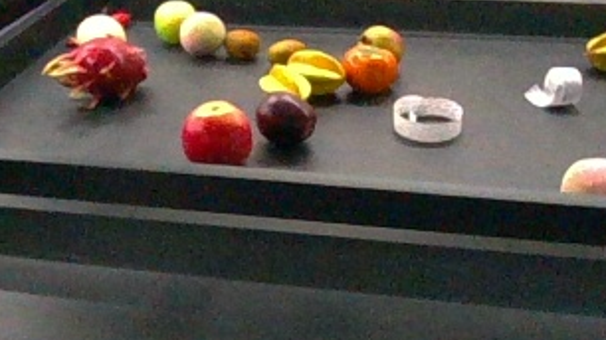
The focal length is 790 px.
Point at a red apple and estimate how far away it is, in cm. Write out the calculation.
Position in the image: (214, 129)
Endpoints: (183, 133), (252, 133)
Apparent span = 252 - 183 = 69 px
Real span ~ 8.9 cm
Depth = focal length * real span / apparent span = 790 * 8.9 / 69 = 101.9 cm
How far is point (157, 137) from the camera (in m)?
1.109
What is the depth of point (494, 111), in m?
1.176
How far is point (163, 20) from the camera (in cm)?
139.2
